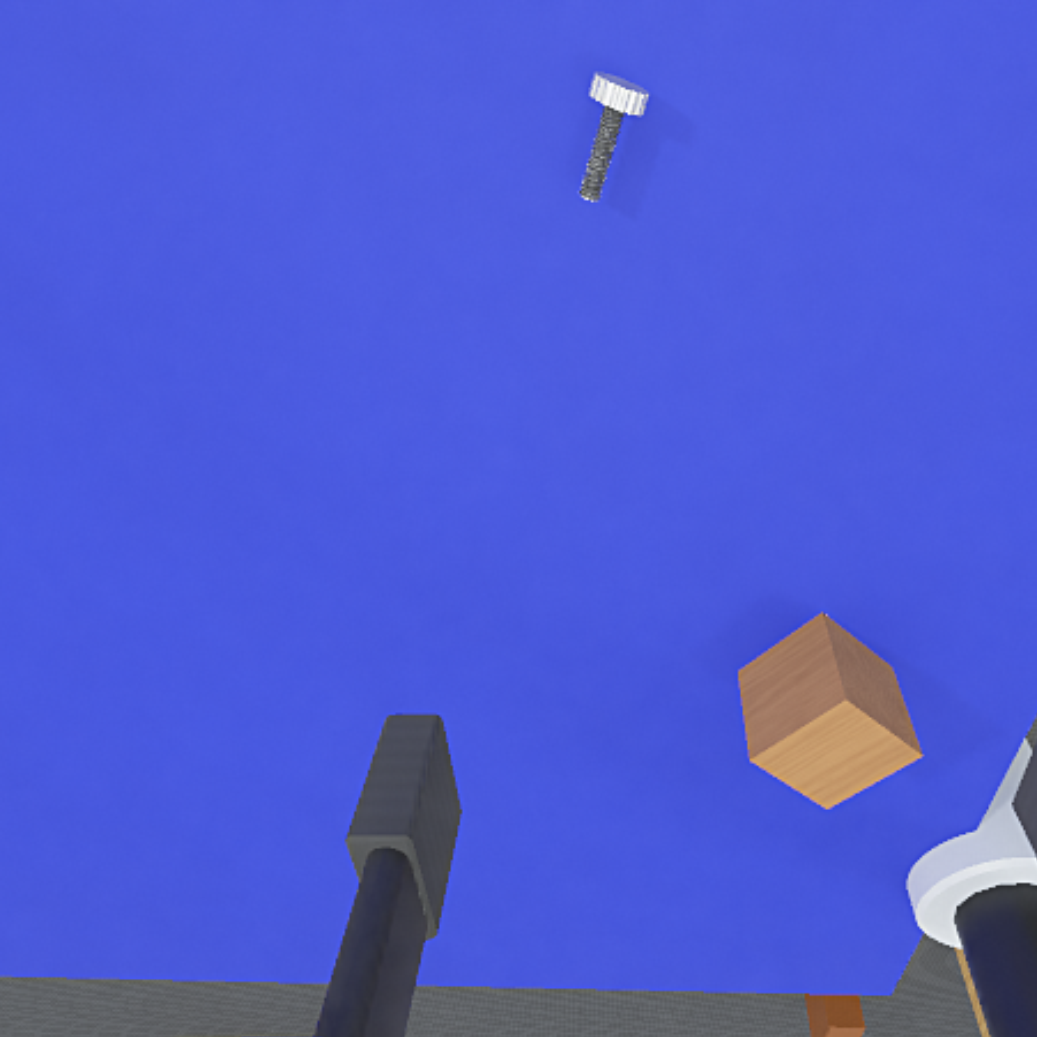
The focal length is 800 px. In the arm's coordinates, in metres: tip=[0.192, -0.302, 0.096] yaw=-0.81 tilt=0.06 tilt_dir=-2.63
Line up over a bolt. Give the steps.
Bolt: at (610, 127)
Where the gripper would land: (686, 318)
Gap right in the image ≈ -0.021 m
Gap up in the image ≈ 0.053 m
Image right, in the arm's axes = (cos(yaw), sin(yaw)) = (cos(-0.81), sin(-0.81)) = (0.689, -0.724)
Image up, in the arm's axes = (-sin(yaw), cos(yaw)) = (0.724, 0.689)
Move = gap right × image right + gap up × image up = -0.021 × (0.689, -0.724) + 0.053 × (0.724, 0.689) = (0.024, 0.052) m
Target = tip + move = (0.192, -0.302) + (0.024, 0.052) = (0.216, -0.250) m
Distance to move = √(0.024² + 0.052²) = 0.057 m
Already lined up (within 0.02 m)? 0.057 ≥ 0.02, so no
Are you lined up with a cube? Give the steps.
Cube: at (826, 713)
Where the gripper would land: (686, 318)
Gap right in the image ≈ 0.051 m
Gap up in the image ≈ -0.127 m
Image right, in the arm's axes = (cos(yaw), sin(yaw)) = (cos(-0.81), sin(-0.81)) = (0.689, -0.724)
Image up, in the arm's axes = (-sin(yaw), cos(yaw)) = (0.724, 0.689)
Move = gap right × image right + gap up × image up = 0.051 × (0.689, -0.724) + (-0.127) × (0.724, 0.689) = (-0.057, -0.124) m
Target = tip + move = (0.192, -0.302) + (-0.057, -0.124) = (0.135, -0.426) m
Distance to move = √((-0.057)² + (-0.124)²) = 0.136 m
Lined up (within 0.02 m)? 0.136 ≥ 0.02, so no
